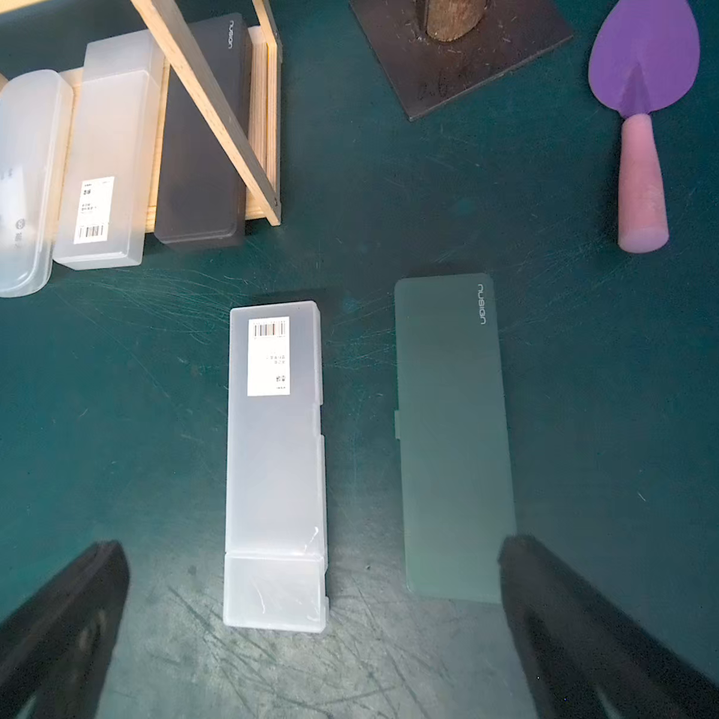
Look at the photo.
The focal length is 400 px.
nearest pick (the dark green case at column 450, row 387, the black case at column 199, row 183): The dark green case
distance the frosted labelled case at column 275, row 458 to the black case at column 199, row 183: 0.21 m
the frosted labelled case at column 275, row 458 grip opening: 0.07 m
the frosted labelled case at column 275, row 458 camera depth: 0.30 m
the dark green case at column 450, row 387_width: 0.07 m
